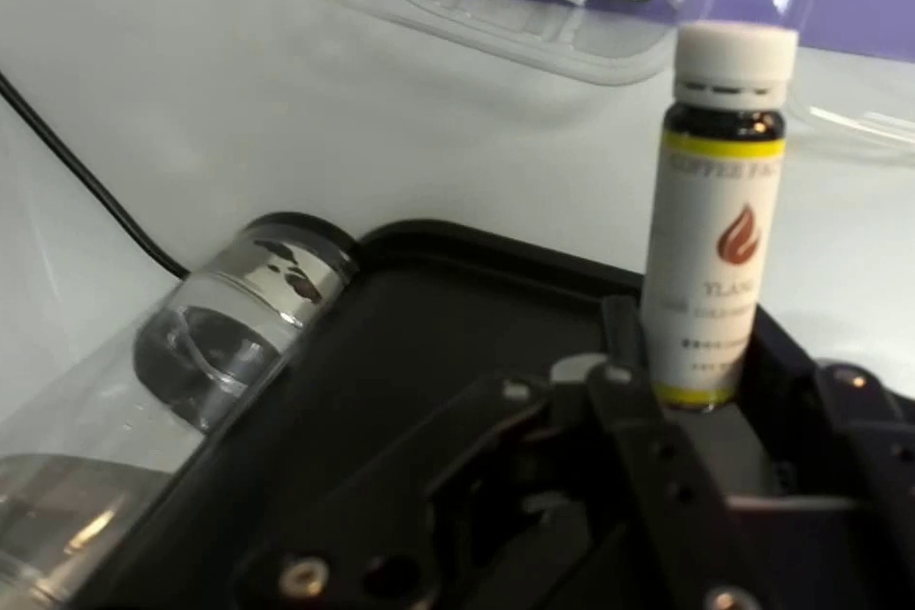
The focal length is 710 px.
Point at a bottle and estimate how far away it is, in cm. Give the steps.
Location: (721, 151)
Edge pixels: (684, 407), (740, 24)
Apparent span = √((740 - 684)² + (407 - 24)²) = 387 px
Physical span ≈ 7.9 cm
Depth = focal length · physical span / apparent span = 710 · 7.9 / 387 = 14.5 cm
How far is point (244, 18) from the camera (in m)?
0.355
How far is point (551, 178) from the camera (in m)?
0.372
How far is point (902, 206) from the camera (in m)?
0.346
